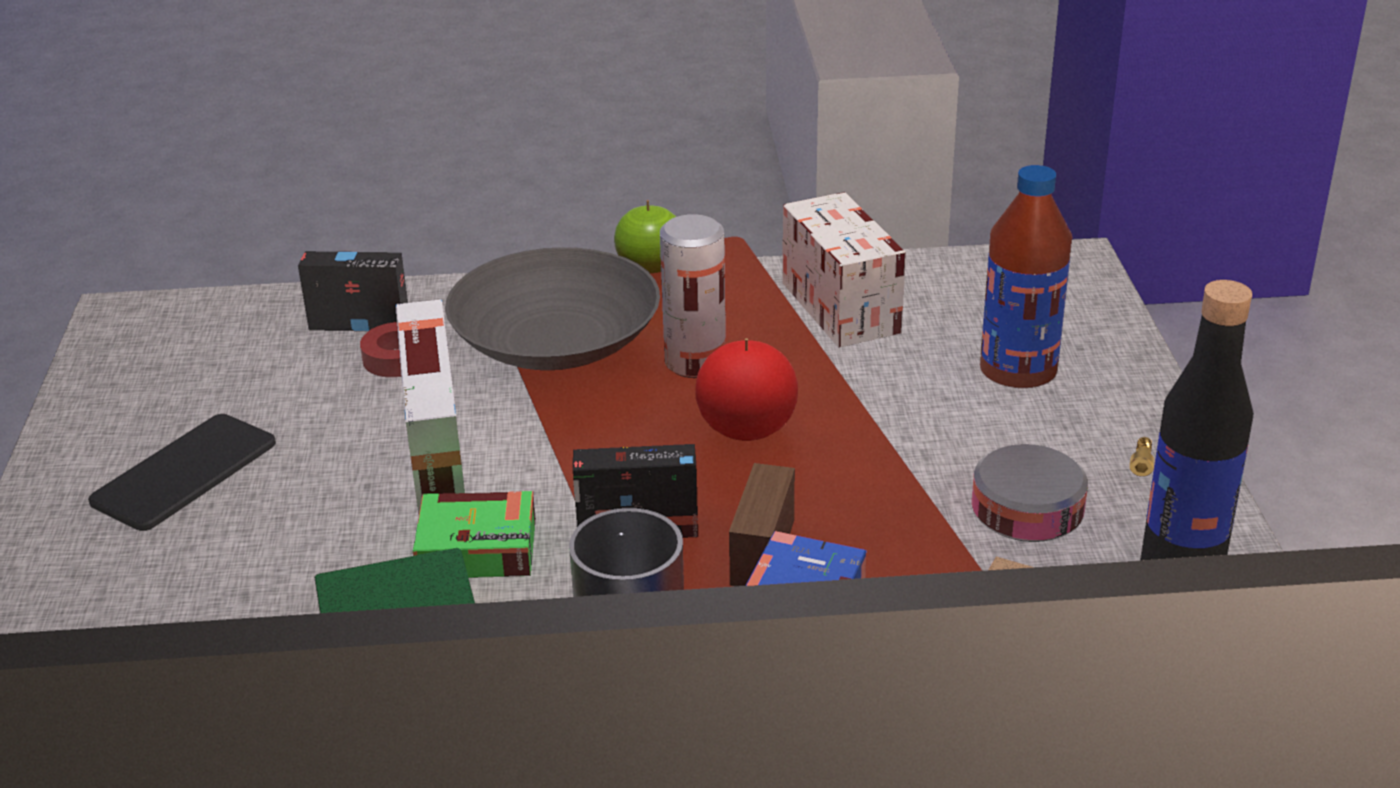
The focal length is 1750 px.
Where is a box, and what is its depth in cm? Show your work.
Position in the image: (351, 289)
Edge pixels: (302, 291), (406, 291)
Span in the image = 406 - 302 = 104 px
Physical span ≈ 9.4 cm
Distance from the camera = focal length · physical span / span in the image = 1750 · 9.4 / 104 = 158.2 cm
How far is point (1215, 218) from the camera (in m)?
3.142
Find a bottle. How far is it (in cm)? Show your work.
Position in the image: (1203, 437)
Edge pixels: (1162, 416), (1250, 430)
Span in the image = √((1250 - 1162)² + (430 - 416)²) = 89 px
Physical span ≈ 5.8 cm
Distance from the camera = focal length · physical span / span in the image = 1750 · 5.8 / 89 = 114.0 cm
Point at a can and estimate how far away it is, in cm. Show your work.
Position in the image: (692, 291)
Edge pixels: (662, 296), (724, 295)
Span in the image = √((724 - 662)² + (296 - 295)²) = 62 px
Physical span ≈ 5.2 cm
Distance from the camera = focal length · physical span / span in the image = 1750 · 5.2 / 62 = 146.8 cm
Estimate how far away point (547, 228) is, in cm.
353.6
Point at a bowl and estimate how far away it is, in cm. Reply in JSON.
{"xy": [552, 307], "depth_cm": 158.8}
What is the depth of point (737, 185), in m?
3.679
